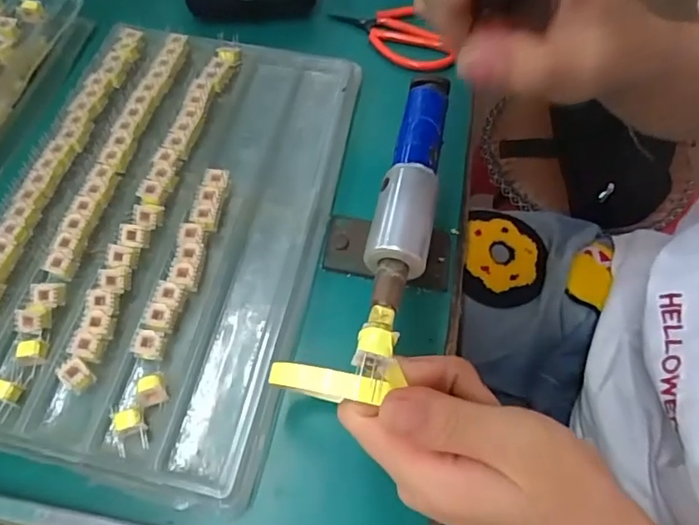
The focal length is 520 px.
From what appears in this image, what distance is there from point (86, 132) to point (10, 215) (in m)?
0.081

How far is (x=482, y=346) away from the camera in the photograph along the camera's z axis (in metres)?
0.479

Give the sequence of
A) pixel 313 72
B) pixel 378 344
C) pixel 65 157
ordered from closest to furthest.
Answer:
1. pixel 378 344
2. pixel 65 157
3. pixel 313 72

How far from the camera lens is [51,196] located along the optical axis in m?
0.338

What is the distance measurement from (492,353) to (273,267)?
0.788 ft

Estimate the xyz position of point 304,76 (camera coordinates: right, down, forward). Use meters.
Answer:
(-0.037, -0.148, 0.410)

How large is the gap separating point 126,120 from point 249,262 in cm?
14.2

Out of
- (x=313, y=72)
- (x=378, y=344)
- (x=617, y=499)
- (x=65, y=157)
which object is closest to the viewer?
(x=378, y=344)

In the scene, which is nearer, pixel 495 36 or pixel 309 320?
pixel 495 36

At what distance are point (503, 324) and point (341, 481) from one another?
9.68 inches

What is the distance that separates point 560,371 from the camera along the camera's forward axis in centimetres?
46.9

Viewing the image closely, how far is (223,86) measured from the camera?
0.395 metres

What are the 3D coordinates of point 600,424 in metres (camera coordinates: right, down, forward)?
(0.184, 0.120, 0.407)

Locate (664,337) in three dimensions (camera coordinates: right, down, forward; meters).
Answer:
(0.193, 0.046, 0.342)

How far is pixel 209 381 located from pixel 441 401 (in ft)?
0.489

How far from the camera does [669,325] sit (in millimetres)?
340

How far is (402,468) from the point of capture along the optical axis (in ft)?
0.669

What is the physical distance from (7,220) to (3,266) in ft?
0.104

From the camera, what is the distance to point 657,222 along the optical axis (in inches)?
28.74

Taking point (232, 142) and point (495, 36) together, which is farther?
point (232, 142)

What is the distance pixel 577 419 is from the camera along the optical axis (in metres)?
0.430

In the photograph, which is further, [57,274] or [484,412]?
[57,274]

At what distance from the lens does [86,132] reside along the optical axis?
0.358 meters
